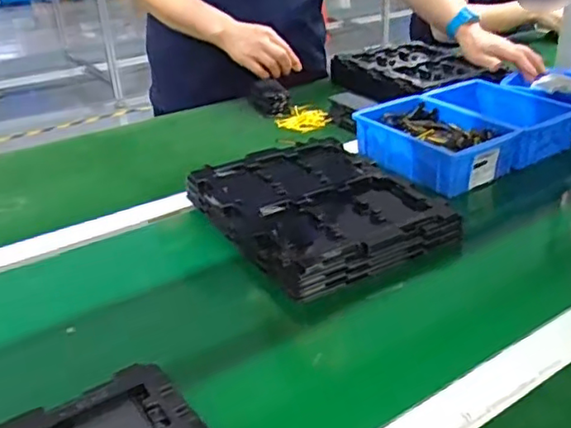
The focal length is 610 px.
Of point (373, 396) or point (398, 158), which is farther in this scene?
point (373, 396)

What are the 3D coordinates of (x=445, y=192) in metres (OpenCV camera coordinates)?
(0.204, -0.027, 0.761)

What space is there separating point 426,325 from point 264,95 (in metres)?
0.49

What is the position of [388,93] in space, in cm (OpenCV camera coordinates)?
(18.1, -21.1, 105.5)

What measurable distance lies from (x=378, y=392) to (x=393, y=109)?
20.94 inches

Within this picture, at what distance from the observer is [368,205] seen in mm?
699

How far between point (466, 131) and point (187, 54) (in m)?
0.54

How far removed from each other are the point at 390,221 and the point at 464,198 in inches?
6.47

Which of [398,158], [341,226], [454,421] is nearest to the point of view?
[454,421]

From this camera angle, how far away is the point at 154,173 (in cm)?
90.0

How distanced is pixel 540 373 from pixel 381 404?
2.198ft

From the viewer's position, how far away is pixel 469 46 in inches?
39.28

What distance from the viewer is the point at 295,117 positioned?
1.00 meters

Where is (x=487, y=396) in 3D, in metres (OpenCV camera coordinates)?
(0.155, 0.140, 0.457)

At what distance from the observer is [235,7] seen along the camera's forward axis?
1.08 metres

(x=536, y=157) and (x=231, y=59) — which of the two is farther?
(x=231, y=59)

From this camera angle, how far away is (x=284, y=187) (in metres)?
0.74

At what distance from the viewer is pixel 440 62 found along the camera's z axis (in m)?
1.10

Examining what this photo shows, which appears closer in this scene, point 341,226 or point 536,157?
point 341,226

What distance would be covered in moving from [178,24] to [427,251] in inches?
25.54

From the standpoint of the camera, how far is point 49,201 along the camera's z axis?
776 millimetres

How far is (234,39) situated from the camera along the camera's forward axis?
1.02m

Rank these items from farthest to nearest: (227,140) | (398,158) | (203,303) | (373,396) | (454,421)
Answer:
(373,396) > (227,140) > (398,158) > (203,303) > (454,421)
